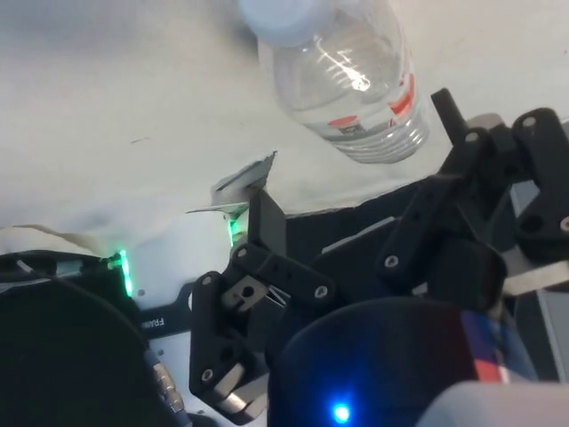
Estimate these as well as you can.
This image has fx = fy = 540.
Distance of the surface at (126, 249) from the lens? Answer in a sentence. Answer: The surface at (126, 249) is at a depth of 66.4 cm.
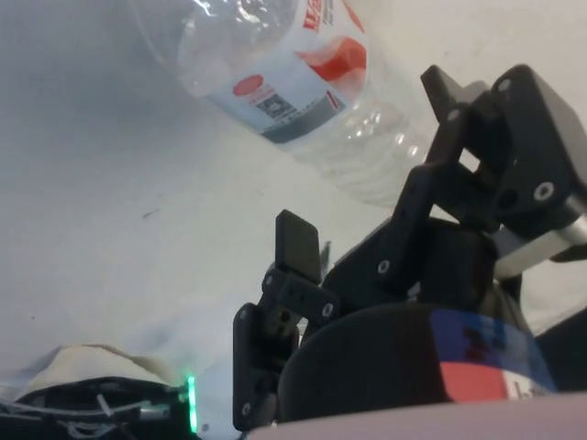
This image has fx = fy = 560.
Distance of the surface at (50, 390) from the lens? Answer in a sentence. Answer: The surface at (50, 390) is at a depth of 69.3 cm.
